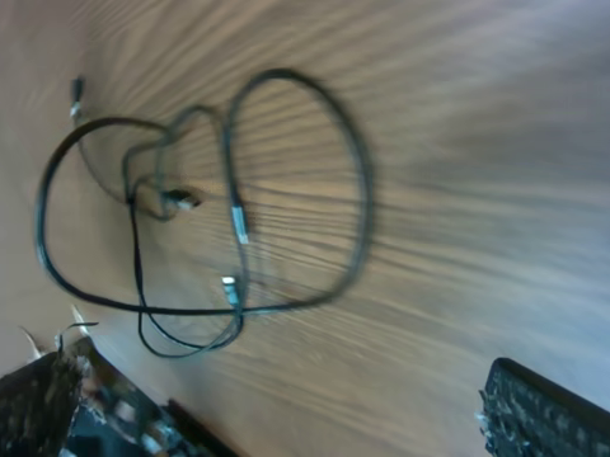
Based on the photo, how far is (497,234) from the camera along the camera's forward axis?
0.564ft

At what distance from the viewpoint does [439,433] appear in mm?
243

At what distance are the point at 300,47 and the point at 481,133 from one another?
9.7 centimetres

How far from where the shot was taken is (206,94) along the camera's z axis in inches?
10.61

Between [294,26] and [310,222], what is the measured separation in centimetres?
10.7

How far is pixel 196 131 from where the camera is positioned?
29.5 centimetres

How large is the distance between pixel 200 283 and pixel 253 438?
0.199 meters

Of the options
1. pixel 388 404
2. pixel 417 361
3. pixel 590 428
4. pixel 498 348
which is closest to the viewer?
pixel 590 428

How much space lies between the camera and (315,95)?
0.208 metres

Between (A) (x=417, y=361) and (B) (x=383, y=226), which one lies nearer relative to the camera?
(B) (x=383, y=226)

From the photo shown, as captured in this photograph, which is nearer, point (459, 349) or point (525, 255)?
point (525, 255)

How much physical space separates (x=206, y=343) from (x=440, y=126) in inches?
14.12

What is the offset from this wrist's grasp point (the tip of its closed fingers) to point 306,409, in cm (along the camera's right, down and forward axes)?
(0.6, 11.6, 24.9)

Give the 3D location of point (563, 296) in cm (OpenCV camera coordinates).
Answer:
(10.0, 2.6, 16.3)

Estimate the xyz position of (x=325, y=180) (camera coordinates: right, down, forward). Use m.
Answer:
(0.011, -0.026, 0.227)

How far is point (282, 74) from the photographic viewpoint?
21.7 centimetres

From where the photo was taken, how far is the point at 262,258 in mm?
300

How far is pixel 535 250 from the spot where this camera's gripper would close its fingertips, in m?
0.119

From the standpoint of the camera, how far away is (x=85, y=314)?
888mm

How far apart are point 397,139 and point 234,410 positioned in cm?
39.5

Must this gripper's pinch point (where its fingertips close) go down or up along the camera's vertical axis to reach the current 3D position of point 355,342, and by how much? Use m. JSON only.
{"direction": "down", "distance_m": 0.038}

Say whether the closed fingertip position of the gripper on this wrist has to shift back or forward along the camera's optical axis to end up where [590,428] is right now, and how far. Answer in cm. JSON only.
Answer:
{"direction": "back", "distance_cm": 2.8}

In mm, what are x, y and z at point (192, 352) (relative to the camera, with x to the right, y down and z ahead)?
(-135, 148, 488)

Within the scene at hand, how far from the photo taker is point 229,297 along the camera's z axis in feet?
1.105

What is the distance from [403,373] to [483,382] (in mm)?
50

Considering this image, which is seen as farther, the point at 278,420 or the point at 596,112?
the point at 278,420

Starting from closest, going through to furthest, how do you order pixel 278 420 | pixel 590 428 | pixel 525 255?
pixel 590 428, pixel 525 255, pixel 278 420
